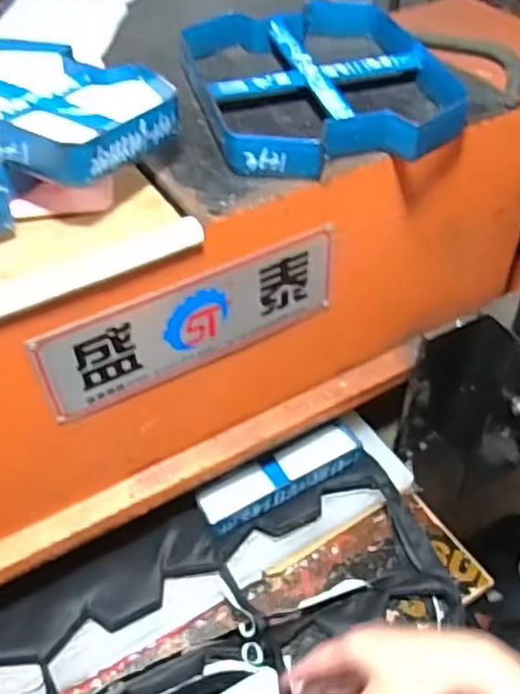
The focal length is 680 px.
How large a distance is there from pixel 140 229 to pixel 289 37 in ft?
1.002

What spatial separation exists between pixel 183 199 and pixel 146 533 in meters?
0.375

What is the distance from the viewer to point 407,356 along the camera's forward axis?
75.5cm

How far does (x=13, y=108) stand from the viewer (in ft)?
1.802

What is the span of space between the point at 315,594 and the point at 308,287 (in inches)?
13.31

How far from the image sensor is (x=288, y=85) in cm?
65.2

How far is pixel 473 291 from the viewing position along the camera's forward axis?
2.616ft

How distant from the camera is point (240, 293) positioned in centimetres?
59.6

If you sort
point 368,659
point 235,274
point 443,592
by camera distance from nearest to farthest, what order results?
point 368,659
point 235,274
point 443,592

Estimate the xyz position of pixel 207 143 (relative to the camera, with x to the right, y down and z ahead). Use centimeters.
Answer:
(-4.6, -18.0, 61.3)

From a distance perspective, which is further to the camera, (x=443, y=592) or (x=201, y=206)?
(x=443, y=592)

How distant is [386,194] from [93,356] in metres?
0.293

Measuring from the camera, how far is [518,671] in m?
0.454

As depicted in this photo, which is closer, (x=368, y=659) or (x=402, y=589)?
(x=368, y=659)

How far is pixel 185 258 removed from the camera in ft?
1.786

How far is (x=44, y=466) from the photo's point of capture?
639 mm

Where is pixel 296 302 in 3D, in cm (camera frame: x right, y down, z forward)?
(3.4, -4.1, 64.6)

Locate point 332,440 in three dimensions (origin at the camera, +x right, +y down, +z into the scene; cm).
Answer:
(8.5, 10.9, 79.0)

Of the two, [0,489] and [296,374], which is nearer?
[0,489]

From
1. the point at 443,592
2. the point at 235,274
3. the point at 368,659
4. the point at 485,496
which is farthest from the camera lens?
the point at 485,496

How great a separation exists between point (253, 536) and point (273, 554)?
0.030 metres

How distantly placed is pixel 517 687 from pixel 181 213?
418mm

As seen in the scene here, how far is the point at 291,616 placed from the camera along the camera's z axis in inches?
27.77
